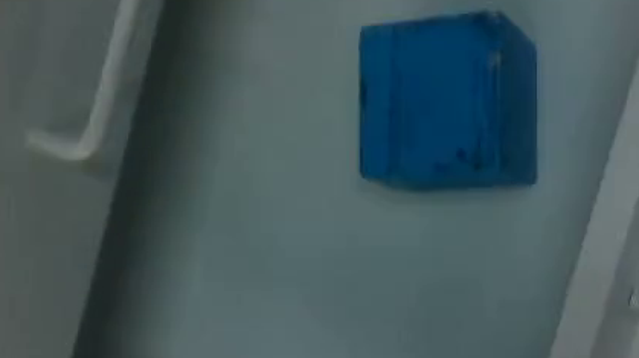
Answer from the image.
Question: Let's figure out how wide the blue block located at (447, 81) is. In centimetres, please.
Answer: 6.5 centimetres wide.

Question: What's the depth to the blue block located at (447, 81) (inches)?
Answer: I'd say 12.1 inches.

